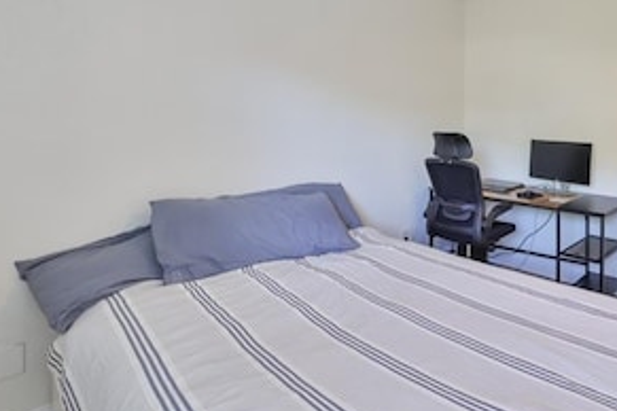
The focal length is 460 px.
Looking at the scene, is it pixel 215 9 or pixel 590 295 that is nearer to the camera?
pixel 590 295

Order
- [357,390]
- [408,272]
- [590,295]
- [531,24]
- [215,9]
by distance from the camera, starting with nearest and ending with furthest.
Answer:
[357,390], [590,295], [408,272], [215,9], [531,24]

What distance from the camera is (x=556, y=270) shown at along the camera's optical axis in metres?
3.41

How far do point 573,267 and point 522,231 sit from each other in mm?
500

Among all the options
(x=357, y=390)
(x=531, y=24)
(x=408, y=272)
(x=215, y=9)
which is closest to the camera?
(x=357, y=390)

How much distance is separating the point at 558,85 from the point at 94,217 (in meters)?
3.29

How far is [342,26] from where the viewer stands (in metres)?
3.13

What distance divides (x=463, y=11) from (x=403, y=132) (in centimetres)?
143

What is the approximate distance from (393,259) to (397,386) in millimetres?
1043

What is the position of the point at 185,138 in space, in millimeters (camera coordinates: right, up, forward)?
(-601, 390, 2659)

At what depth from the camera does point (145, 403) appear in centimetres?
150

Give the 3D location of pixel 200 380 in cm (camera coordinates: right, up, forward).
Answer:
(-26, -46, 153)

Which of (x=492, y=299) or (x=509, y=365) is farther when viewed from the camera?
(x=492, y=299)

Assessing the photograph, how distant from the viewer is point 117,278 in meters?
2.26

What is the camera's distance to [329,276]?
7.32ft

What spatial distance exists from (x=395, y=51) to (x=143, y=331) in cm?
262

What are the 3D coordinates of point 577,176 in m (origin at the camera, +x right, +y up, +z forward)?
(2.12, 0.21, 3.26)

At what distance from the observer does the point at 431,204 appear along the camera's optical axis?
11.4 ft

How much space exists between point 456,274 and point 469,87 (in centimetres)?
260

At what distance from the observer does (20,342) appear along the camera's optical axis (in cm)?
242

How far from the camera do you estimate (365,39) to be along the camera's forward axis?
328 centimetres

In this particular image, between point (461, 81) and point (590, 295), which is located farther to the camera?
point (461, 81)

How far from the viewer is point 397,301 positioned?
1.90m
